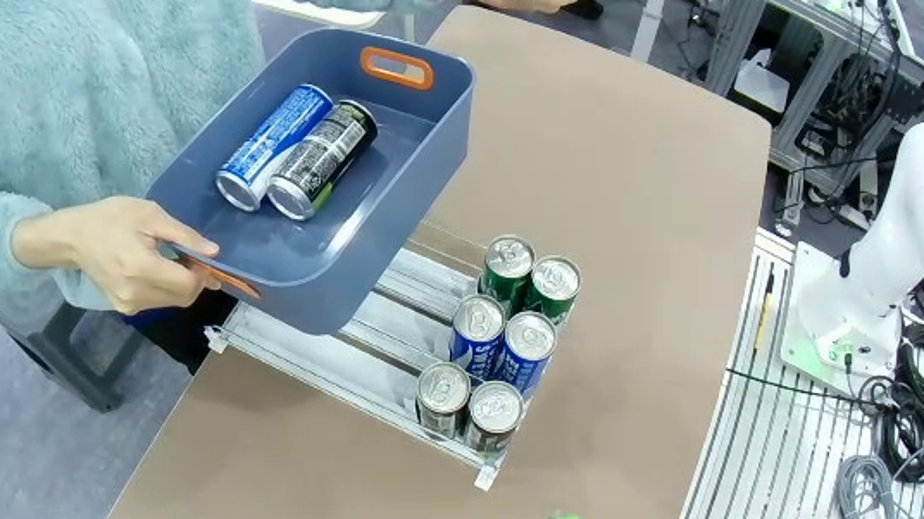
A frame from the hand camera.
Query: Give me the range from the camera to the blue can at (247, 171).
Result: approx. 52.4 cm
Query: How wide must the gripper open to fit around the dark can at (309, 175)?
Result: approx. 4.5 cm
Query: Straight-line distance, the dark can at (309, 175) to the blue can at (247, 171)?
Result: approx. 5.7 cm
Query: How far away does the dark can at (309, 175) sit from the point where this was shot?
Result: approx. 51.7 cm
